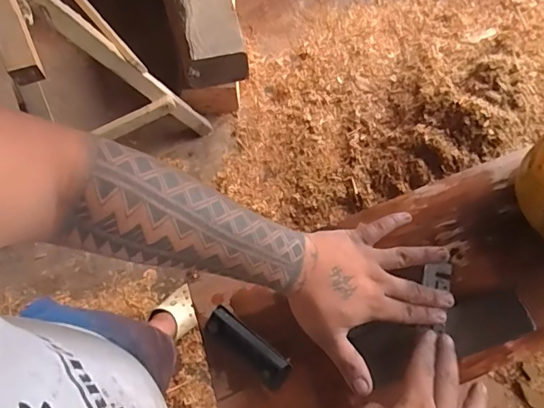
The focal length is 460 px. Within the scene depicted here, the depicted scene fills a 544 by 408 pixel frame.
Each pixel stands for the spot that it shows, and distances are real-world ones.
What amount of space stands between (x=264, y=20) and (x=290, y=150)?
0.63m

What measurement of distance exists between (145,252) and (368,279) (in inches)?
8.90

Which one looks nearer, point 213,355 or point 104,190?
point 104,190

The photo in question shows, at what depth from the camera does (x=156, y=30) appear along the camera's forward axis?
1.79 meters

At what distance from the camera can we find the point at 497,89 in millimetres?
1380

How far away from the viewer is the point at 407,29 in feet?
5.85

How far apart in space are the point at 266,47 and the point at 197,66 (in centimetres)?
48.2

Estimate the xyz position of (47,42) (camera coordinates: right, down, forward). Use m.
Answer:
(-0.857, -0.616, 1.693)

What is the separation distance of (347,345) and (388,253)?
4.29 inches

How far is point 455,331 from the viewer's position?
0.54 meters

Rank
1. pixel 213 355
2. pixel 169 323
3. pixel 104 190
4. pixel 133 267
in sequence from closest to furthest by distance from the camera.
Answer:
pixel 104 190, pixel 213 355, pixel 169 323, pixel 133 267

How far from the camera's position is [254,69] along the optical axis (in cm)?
175.3

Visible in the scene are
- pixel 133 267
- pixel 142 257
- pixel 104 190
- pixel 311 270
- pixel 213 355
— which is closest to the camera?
pixel 104 190

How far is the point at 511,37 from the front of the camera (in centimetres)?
152.4

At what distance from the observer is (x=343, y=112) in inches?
64.03

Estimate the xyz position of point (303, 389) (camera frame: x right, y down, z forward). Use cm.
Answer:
(3.4, 20.6, 53.3)

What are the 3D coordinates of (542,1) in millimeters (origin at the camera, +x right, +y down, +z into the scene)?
(1035, -783, 1765)

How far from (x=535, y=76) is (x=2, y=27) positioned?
4.573 ft

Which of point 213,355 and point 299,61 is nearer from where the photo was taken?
point 213,355

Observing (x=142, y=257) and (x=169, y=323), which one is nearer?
(x=142, y=257)

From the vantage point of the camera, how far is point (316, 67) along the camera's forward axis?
1.72m

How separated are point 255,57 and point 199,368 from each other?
1.14 m

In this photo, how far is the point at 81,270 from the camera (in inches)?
60.00
